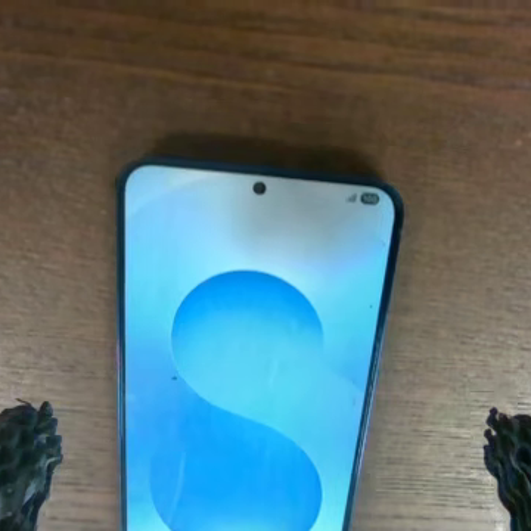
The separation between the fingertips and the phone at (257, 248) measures 5.3cm.
